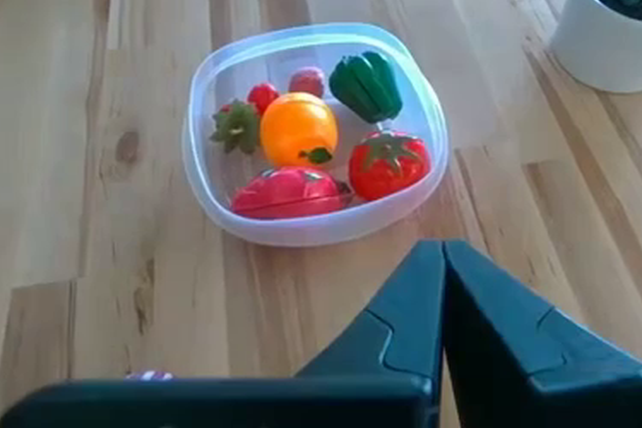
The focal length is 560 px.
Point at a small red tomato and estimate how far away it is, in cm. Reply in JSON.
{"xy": [389, 160], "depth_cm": 37.4}
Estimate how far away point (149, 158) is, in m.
0.417
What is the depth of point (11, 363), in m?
0.329
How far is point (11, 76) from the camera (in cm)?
45.0
